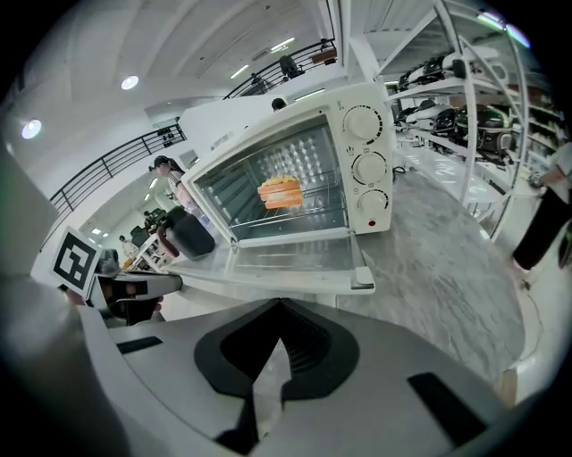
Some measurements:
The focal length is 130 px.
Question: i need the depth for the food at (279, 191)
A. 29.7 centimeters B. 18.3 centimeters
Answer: A. 29.7 centimeters

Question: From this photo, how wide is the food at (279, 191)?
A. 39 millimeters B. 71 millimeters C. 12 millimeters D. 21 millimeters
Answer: B. 71 millimeters

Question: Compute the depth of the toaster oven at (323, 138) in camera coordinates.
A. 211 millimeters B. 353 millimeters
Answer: B. 353 millimeters

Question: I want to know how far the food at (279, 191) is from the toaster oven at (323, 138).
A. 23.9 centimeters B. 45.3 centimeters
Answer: A. 23.9 centimeters

